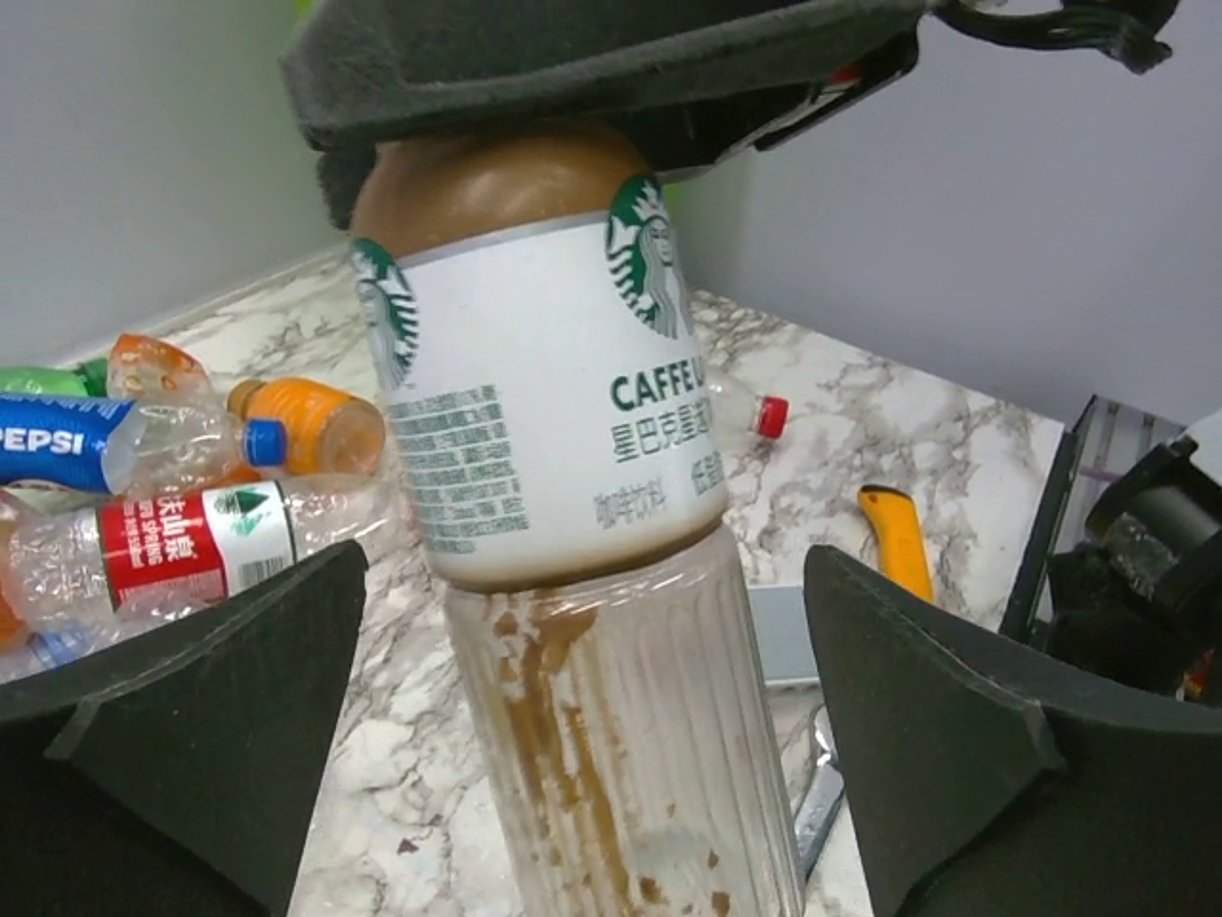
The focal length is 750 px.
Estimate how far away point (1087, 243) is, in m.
0.618
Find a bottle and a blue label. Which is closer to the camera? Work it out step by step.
Bottle: at (337, 430), depth: about 49.6 cm
Blue label: at (52, 438), depth: about 42.9 cm
Comparison: 42.9 < 49.6
Answer: blue label
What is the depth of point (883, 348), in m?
0.764
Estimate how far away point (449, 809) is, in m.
0.367
